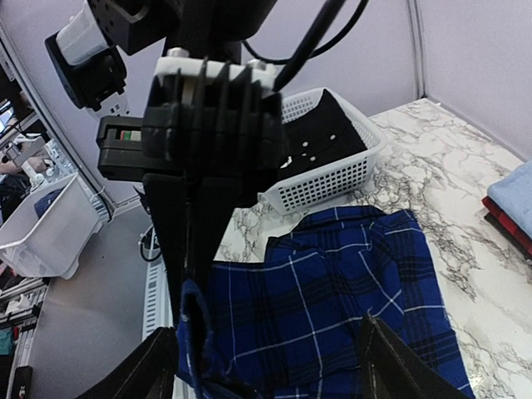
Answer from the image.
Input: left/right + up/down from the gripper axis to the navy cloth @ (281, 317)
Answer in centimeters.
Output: 3.1 cm right, 22.4 cm down
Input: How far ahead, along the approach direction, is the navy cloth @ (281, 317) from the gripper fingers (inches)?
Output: ~7.8 in
